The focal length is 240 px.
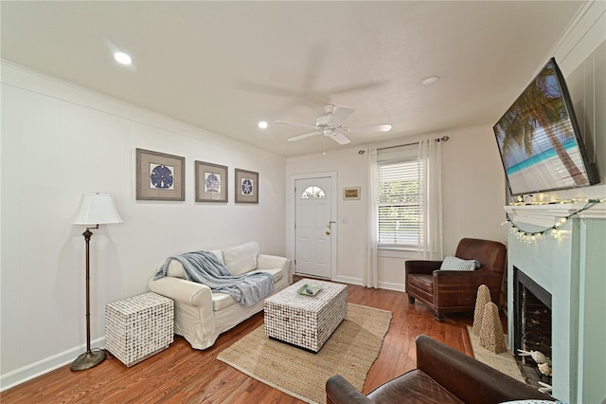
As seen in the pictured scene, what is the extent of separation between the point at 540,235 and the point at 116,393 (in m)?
3.29

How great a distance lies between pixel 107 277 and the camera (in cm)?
241

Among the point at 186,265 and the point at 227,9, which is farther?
the point at 186,265

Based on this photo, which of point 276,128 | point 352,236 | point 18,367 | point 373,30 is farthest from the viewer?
point 352,236

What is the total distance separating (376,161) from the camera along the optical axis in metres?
4.12

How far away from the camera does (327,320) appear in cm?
238

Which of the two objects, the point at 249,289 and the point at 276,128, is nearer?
the point at 249,289

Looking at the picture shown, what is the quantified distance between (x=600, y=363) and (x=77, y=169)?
3.88 meters

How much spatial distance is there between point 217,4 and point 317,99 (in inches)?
50.5

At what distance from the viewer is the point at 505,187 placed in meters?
3.24

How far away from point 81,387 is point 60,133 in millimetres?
2138

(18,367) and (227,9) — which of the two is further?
(18,367)

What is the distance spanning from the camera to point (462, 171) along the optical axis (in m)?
3.52

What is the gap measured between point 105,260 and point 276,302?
1777mm

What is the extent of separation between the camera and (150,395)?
1.74m

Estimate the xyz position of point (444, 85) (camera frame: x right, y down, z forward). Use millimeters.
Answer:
(1337, -1096, 2242)

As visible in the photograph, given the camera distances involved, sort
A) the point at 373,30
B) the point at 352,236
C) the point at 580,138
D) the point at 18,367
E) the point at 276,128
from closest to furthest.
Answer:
the point at 580,138 → the point at 373,30 → the point at 18,367 → the point at 276,128 → the point at 352,236

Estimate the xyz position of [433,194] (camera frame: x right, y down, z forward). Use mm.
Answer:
(1987, -108, 3623)

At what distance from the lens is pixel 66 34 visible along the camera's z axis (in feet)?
5.21

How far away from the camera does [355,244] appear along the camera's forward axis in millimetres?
4359

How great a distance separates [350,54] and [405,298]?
3.36 m

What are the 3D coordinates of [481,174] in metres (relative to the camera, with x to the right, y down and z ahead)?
(2.56, -0.39, 3.40)

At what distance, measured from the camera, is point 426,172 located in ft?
12.1
